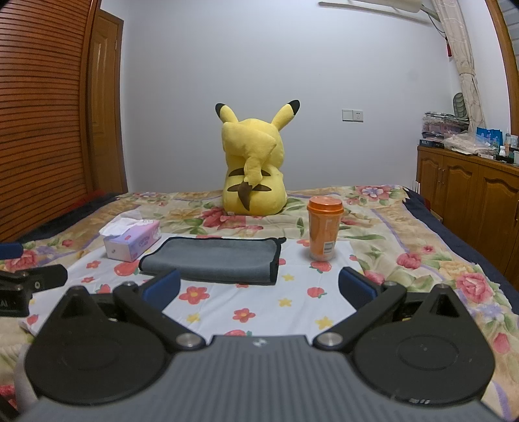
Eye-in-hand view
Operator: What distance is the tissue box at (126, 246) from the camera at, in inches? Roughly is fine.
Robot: approx. 20 inches
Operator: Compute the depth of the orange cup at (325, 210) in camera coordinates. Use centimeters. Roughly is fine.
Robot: approx. 49 centimeters
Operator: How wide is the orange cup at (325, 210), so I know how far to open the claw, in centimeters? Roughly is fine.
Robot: approx. 6 centimeters
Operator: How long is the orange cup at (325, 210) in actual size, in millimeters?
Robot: approx. 145 millimeters
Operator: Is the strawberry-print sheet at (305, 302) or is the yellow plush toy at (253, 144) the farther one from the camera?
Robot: the yellow plush toy
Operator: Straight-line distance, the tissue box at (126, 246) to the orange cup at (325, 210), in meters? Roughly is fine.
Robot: approx. 0.46 meters
